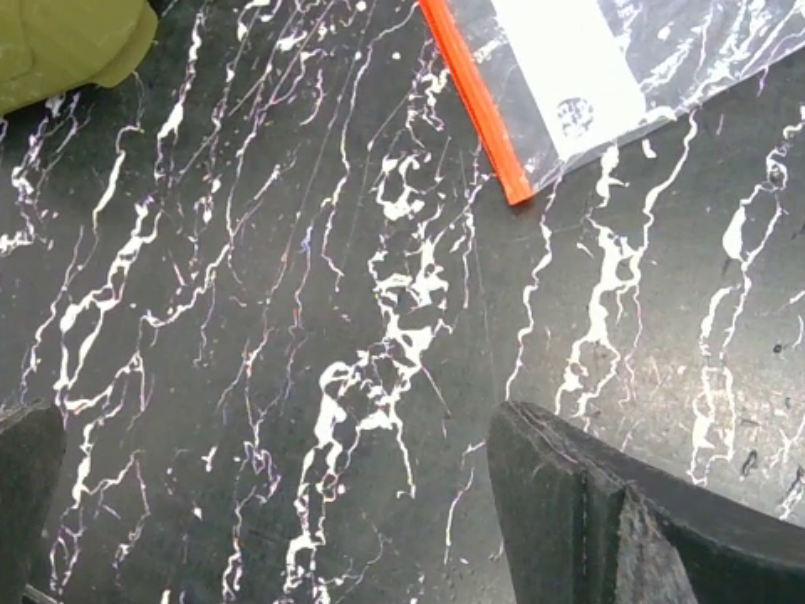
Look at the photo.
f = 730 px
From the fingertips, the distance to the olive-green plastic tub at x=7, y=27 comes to 17 in.
